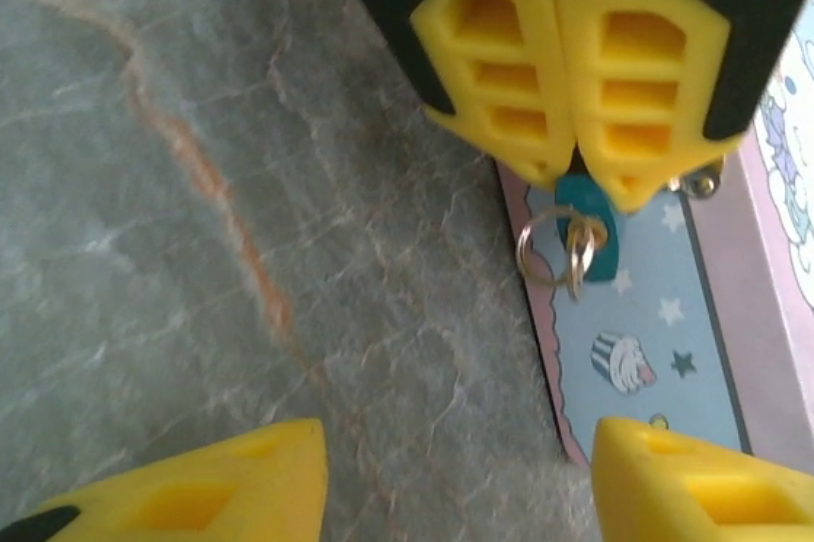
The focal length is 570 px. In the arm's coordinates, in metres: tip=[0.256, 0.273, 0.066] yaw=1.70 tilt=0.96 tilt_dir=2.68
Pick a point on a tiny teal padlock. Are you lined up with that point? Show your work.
Tiny teal padlock: at (577, 191)
Spot straight below the gripper: (322, 433)
Gap right in the image ≈ 0.023 m
Gap up in the image ≈ 0.047 m
Image right, in the arm's axes = (cos(yaw), sin(yaw)) = (cos(1.70), sin(1.70)) = (-0.129, 0.992)
Image up, in the arm's axes = (-sin(yaw), cos(yaw)) = (-0.992, -0.129)
Move = gap right × image right + gap up × image up = 0.023 × (-0.129, 0.992) + 0.047 × (-0.992, -0.129) = (-0.050, 0.017) m
New position = tip + move = (0.256, 0.273) + (-0.050, 0.017) = (0.206, 0.290) m
Length of the move = √((-0.050)² + 0.017²) = 0.053 m
Lined up (within 0.02 m)? 0.053 ≥ 0.02, so no
